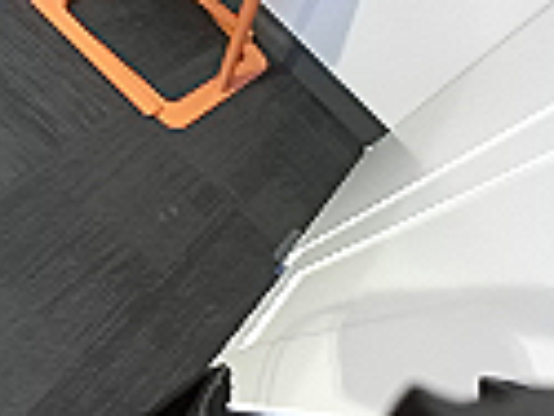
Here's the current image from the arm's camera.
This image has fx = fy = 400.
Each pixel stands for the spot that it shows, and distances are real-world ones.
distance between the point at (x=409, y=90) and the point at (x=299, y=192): 42.4 cm
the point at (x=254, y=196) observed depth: 103.1 cm
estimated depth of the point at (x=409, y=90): 112.1 cm
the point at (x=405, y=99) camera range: 114.2 cm
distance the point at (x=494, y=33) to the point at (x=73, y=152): 100.0 cm
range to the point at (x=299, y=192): 110.3 cm
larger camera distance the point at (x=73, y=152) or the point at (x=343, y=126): the point at (x=343, y=126)
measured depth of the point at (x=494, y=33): 94.3 cm
